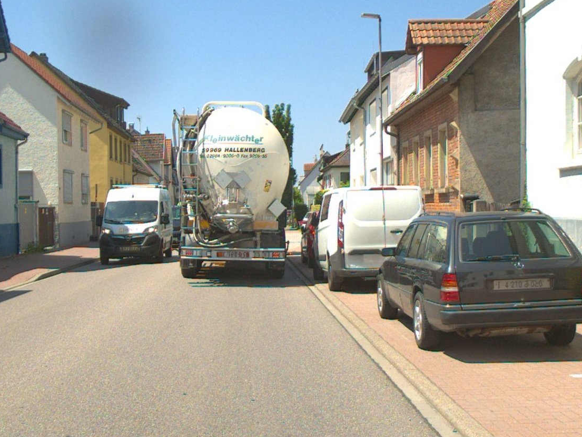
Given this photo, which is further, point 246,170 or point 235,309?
point 246,170

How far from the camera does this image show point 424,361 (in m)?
8.73

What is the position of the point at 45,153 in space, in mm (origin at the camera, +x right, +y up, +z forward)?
(-11399, 2899, 39162)

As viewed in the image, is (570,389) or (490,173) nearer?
(570,389)

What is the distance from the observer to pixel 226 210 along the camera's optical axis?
17962 mm

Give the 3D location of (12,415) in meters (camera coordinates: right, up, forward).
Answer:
(-2.12, -1.43, 6.43)

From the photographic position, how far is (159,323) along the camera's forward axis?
11924 mm

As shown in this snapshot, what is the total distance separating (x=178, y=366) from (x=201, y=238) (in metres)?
9.64

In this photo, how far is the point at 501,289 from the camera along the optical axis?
8.76 m

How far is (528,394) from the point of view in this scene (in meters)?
7.17

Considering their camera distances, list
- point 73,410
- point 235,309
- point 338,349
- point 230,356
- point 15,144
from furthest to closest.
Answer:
1. point 15,144
2. point 235,309
3. point 338,349
4. point 230,356
5. point 73,410

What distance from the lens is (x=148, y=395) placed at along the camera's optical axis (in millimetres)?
7221

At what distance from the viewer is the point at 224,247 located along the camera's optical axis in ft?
58.8

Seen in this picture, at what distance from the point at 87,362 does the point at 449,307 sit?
375 cm

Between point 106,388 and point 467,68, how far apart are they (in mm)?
15416

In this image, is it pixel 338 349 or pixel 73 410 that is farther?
pixel 338 349

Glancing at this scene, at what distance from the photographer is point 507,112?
69.8ft

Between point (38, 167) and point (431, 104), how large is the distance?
2122 centimetres

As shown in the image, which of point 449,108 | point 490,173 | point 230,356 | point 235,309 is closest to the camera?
point 230,356

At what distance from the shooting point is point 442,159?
2392cm

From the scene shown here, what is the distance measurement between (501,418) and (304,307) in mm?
8074

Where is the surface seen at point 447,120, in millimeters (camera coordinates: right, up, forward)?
(4197, 2492, 22893)

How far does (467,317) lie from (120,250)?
20177 mm
